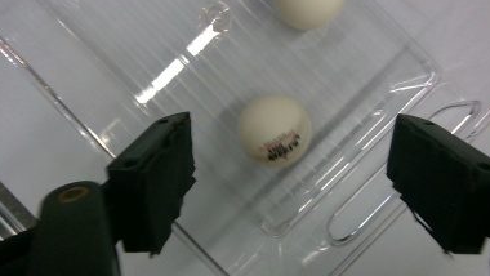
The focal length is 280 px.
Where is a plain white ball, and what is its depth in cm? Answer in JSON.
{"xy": [274, 125], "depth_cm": 15.1}
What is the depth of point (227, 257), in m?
0.182
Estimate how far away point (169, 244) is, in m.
0.183
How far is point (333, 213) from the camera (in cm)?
18.0
